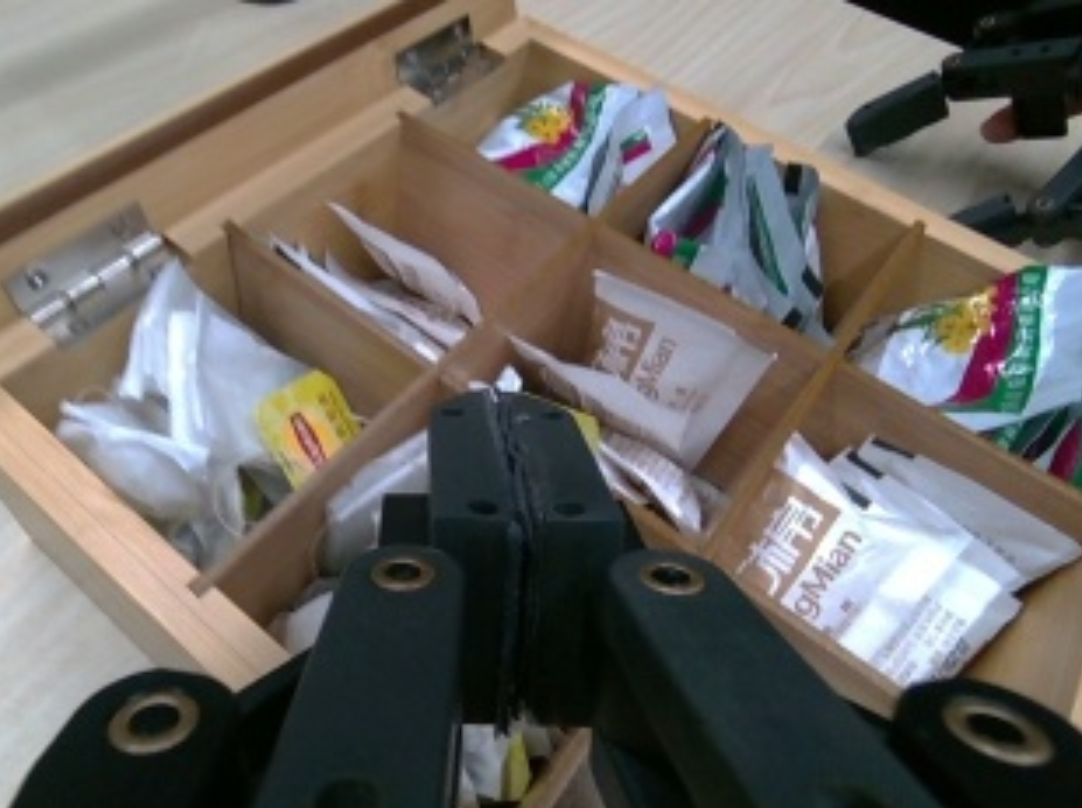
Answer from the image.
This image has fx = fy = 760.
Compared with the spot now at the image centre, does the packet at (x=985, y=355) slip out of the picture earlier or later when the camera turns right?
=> Later.
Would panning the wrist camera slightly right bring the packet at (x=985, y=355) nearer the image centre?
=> Yes.
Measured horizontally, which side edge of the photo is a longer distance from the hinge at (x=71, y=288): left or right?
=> Right.
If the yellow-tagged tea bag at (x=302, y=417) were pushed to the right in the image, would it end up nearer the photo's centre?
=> Yes.
